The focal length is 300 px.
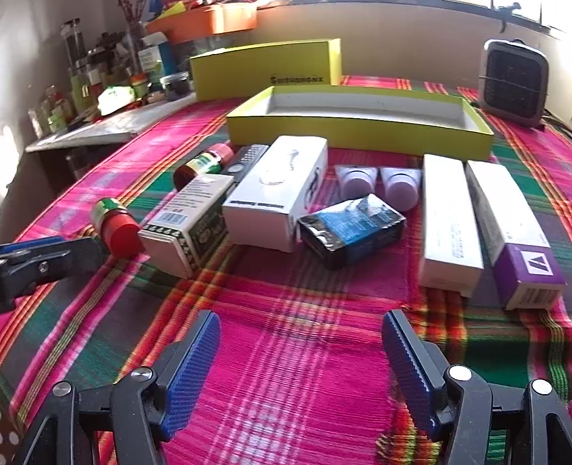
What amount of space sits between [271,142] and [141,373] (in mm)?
272

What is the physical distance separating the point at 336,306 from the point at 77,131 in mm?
803

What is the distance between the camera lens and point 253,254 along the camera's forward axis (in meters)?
0.182

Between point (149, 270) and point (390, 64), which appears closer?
point (149, 270)

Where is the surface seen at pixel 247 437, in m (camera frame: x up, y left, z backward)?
(-0.082, 0.017, -0.099)

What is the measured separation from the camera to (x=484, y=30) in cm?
47.7

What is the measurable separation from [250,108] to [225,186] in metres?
0.204

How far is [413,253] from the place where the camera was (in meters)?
0.168

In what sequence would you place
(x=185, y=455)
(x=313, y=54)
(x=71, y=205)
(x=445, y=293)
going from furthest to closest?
(x=313, y=54), (x=71, y=205), (x=445, y=293), (x=185, y=455)

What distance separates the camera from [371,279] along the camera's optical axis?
6.17 inches

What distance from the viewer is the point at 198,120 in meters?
0.430

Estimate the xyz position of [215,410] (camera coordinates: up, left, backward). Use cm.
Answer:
(-7.6, 3.1, -10.9)

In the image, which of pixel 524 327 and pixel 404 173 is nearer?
pixel 524 327

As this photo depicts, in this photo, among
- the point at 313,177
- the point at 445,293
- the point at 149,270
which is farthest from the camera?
the point at 313,177

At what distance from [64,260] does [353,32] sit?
785mm

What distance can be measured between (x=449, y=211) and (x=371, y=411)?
12.2 cm

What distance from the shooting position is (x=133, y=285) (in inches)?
6.79

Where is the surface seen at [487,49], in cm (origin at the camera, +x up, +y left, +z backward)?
(29.2, -31.0, -32.2)

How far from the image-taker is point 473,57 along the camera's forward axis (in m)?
0.532

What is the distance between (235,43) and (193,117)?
1.367ft

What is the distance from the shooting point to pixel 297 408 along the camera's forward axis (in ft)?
0.352

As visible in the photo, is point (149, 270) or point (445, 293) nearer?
point (445, 293)

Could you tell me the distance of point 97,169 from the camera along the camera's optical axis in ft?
1.133
